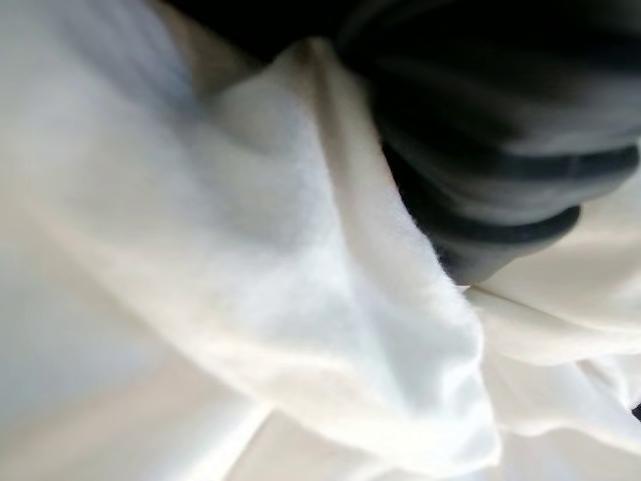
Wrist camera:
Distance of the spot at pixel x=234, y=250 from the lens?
0.065 metres
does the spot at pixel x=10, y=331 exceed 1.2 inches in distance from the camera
yes
